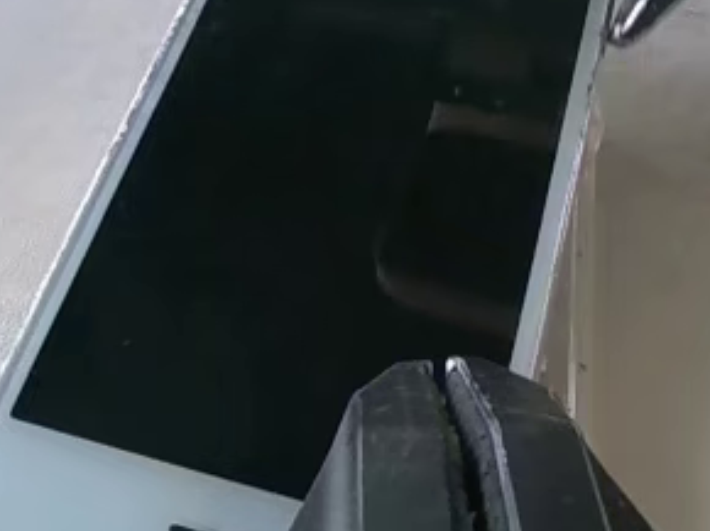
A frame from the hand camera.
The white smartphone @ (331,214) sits 11.8 cm from the camera.
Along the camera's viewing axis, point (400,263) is 11.4 cm out.
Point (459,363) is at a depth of 9.9 cm.
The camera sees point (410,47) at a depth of 13.1 cm.
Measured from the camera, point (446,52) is 13.2 cm away.
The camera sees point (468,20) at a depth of 13.4 cm.
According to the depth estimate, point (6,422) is 10.4 cm from the camera.
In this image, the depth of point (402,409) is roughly 8.9 cm.
